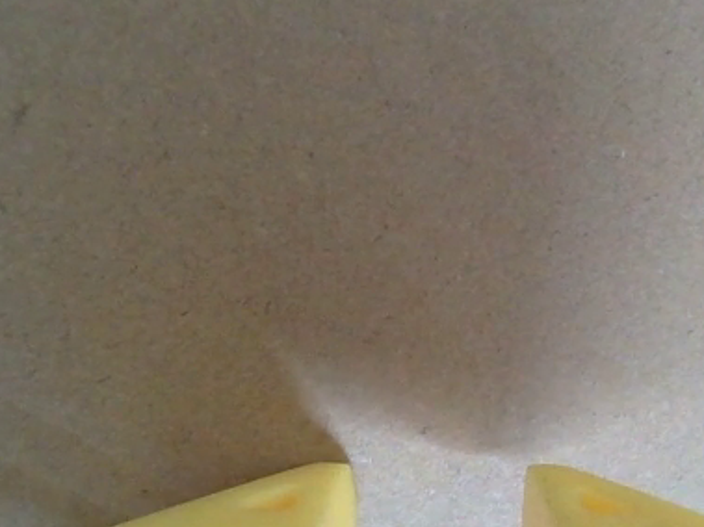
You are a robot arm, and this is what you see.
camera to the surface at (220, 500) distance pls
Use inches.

3.2 inches from the camera.

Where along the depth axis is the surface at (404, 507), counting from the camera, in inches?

I'd say 3.9 inches.

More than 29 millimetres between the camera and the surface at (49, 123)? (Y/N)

Y

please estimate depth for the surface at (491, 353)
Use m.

Roughly 0.093 metres from the viewpoint.

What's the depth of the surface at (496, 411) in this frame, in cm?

About 9.8 centimetres.

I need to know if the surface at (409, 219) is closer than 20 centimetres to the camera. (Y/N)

Y

